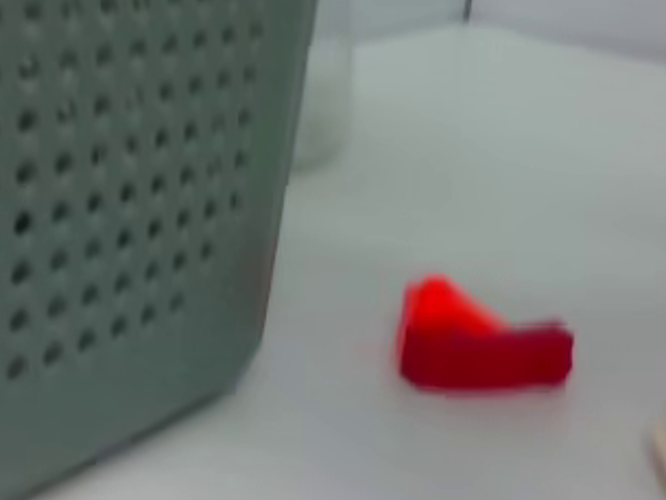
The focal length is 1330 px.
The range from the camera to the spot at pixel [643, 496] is 336 millimetres.
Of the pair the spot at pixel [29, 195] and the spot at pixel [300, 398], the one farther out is the spot at pixel [300, 398].
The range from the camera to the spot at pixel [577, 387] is 389 millimetres.
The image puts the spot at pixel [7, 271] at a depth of 255 millimetres.
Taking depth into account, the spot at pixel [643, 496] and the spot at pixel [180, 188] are 137 millimetres apart.
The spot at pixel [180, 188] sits 294 millimetres from the camera.
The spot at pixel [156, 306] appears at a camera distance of 300 millimetres.
